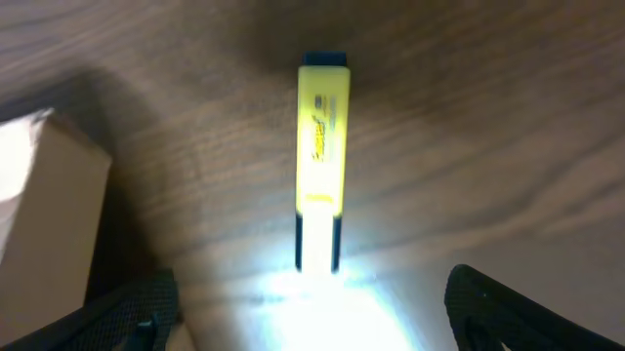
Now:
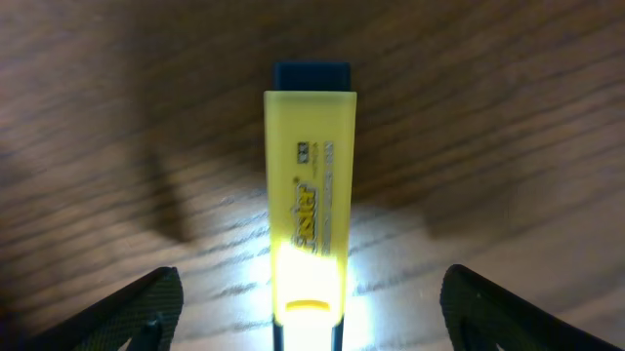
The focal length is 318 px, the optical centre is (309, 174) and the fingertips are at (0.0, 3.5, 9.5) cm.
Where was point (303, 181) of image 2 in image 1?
[318, 118]
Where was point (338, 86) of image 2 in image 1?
[340, 63]
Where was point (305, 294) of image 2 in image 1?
[318, 190]
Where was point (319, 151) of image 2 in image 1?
[327, 102]
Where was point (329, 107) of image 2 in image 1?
[334, 76]
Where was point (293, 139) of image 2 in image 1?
[313, 93]
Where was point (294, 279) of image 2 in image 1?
[311, 181]
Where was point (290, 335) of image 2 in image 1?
[307, 223]
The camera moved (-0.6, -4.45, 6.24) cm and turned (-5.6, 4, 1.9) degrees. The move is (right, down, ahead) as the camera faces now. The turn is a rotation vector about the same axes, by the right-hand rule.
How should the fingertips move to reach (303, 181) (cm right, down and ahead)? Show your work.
Same point in image 1: (318, 118)
Lens distortion: small
With the camera's turn undone = (318, 118) rotated by (5.6, -4, -1.9) degrees = (293, 85)
Parallax in y = 85 - 181 = -96 px
Pixels from centre = 85 - 174 = -89 px
Depth = (focal length × move down - pixels from centre × move ahead) / parallax = (318 × (-4.45) - (-89) × 6.24) / (-96) = (-1415.1 - (-555.36)) / (-96) = -859.74 / (-96) = 9.0 cm
Right of the camera = (x - centre x) × depth / focal length = (303 - 309) × 9.0 / 318 = -0.2 cm
Down from the camera = (y - centre y) × depth / focal length = (181 - 174) × 9.0 / 318 = 0.2 cm
From the fingertips = (right, down, depth) - fingertips = (-0.2, 0.2, 9.0) - (0.0, 3.5, 9.5) = (-0.2, -3.3, -0.5) cm
Would closing now pinch that exact spot? no
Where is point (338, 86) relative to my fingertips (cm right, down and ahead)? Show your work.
Same point in image 1: (340, 63)
Lens distortion: small
With the camera's turn undone = (340, 63) rotated by (5.6, -4, -1.9) degrees = (314, 27)
Parallax in y = 27 - 86 = -59 px
Pixels from centre = 27 - 174 = -147 px
Depth = (focal length × move down - pixels from centre × move ahead) / parallax = (318 × (-4.45) - (-147) × 6.24) / (-59) = (-1415.1 - (-917.28)) / (-59) = -497.82 / (-59) = 8.4 cm
Right of the camera = (x - centre x) × depth / focal length = (338 - 309) × 8.4 / 318 = 0.8 cm
Down from the camera = (y - centre y) × depth / focal length = (86 - 174) × 8.4 / 318 = -2.3 cm
From the fingertips = (right, down, depth) - fingertips = (0.8, -2.3, 8.4) - (0.0, 3.5, 9.5) = (0.8, -5.8, -1.1) cm
Would closing now pinch that exact spot? no
